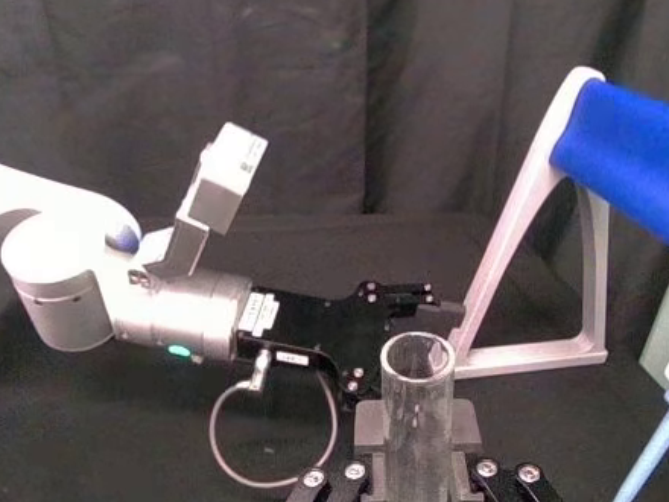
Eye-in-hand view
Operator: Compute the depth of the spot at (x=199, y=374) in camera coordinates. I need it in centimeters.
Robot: Depth: 53.9 cm.
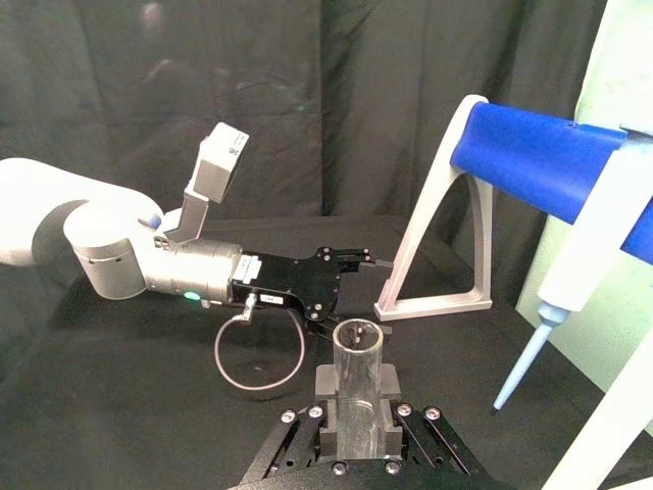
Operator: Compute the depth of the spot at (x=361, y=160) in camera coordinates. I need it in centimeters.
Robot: Depth: 82.6 cm.
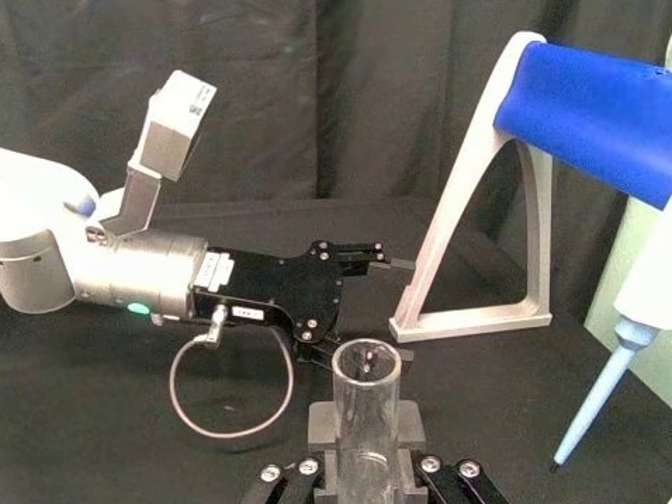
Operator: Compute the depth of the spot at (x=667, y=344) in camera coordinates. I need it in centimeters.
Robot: Depth: 84.4 cm.
